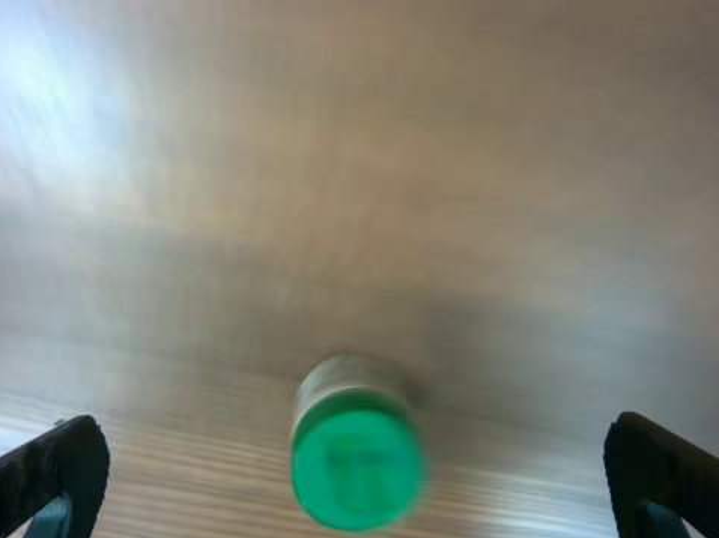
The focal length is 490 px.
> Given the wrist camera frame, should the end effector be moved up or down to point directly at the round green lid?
Down.
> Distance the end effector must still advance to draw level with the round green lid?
Roughly 9.3 centimetres.
